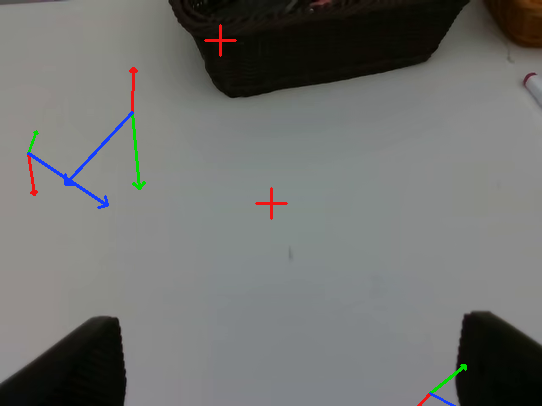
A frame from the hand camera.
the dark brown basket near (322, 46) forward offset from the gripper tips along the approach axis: 15.5 in
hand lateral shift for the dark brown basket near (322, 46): 1.7 in to the right
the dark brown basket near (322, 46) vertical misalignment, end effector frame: 1.0 in up
